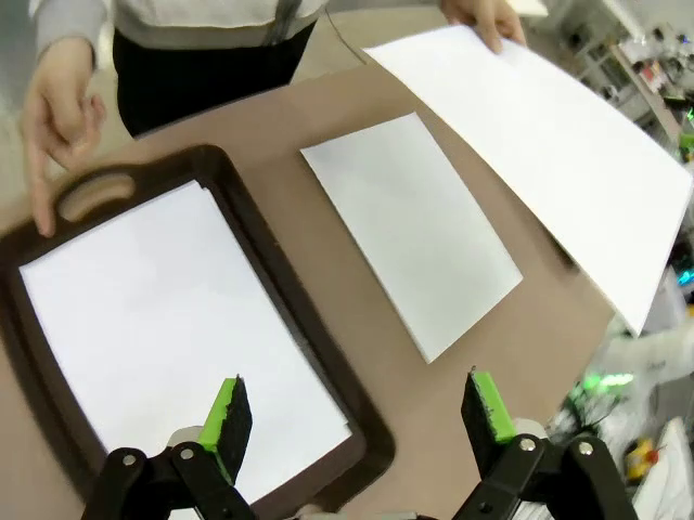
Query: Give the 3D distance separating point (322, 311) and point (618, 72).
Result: The distance is about 456.9 centimetres.
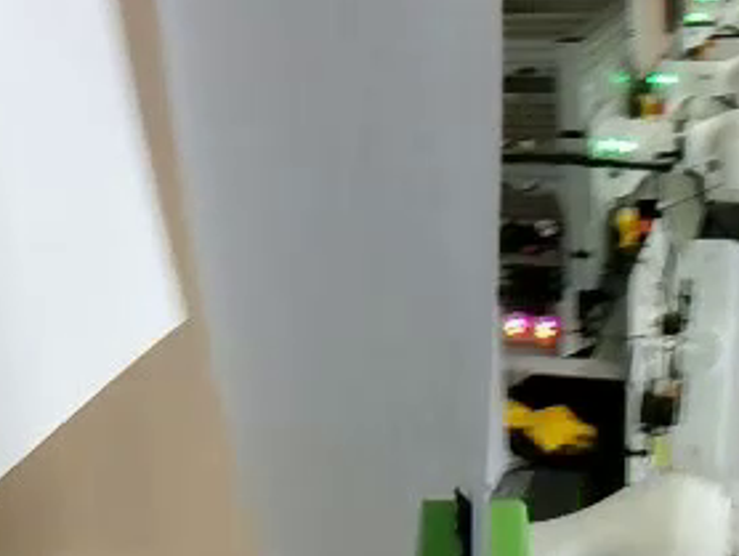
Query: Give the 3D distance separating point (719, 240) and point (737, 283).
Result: The distance is about 12.4 centimetres.
